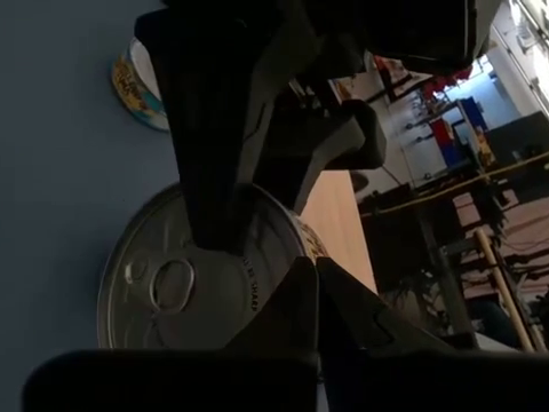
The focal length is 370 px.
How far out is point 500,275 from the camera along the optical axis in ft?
7.82

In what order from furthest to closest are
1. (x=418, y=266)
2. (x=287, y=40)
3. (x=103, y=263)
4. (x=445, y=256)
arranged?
(x=445, y=256)
(x=418, y=266)
(x=103, y=263)
(x=287, y=40)

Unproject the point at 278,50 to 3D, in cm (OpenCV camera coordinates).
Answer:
(0.1, -4.8, 11.6)

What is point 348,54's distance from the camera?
166mm

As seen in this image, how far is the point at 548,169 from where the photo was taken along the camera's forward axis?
2.58 m

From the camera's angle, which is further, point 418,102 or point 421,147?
point 418,102

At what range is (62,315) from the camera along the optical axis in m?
0.21

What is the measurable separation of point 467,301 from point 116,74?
2.65 m

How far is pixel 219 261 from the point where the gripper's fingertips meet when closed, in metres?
0.03

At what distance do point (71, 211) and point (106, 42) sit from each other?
173 millimetres

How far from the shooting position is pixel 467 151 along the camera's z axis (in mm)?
3074

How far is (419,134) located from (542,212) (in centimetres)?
136.2

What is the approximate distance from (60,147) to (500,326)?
261.1cm

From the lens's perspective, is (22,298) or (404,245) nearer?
(22,298)

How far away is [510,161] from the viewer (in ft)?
9.02

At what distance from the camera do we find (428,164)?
141.30 inches

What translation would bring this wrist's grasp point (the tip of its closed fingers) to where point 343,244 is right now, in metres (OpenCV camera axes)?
(0.074, 0.028, 0.346)

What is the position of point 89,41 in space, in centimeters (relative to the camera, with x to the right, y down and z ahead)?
(-15.7, -13.9, 31.4)

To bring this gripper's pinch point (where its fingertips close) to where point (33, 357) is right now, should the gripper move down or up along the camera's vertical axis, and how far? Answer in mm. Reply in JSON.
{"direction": "down", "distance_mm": 61}

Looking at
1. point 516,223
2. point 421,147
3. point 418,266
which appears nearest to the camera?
point 418,266

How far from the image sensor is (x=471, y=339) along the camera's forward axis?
0.24 m

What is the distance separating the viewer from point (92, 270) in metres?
0.24

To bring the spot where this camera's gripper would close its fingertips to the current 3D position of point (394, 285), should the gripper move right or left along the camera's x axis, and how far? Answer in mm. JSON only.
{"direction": "right", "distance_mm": 746}

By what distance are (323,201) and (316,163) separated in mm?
297

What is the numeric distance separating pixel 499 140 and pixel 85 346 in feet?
11.14

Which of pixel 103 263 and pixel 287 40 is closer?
pixel 287 40

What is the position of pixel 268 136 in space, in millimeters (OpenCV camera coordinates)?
(-3, -32, 171)
